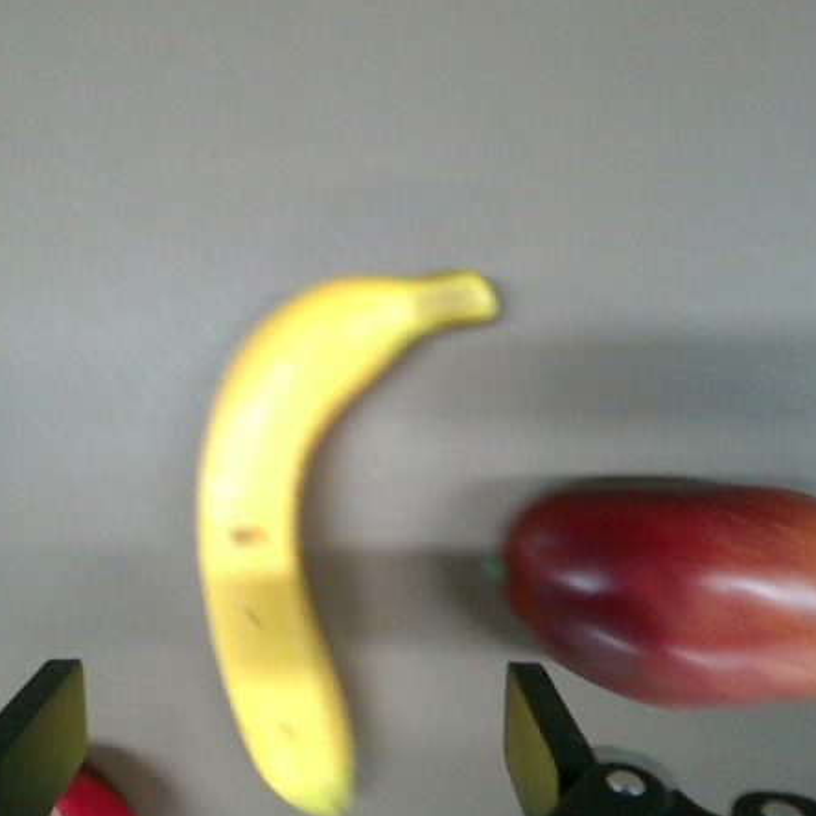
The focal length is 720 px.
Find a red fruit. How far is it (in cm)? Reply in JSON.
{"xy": [675, 590], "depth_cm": 18.8}
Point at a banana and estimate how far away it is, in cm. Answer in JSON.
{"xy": [330, 339], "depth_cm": 22.4}
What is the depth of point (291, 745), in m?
0.233
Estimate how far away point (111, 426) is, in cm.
26.9
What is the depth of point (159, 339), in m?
0.264
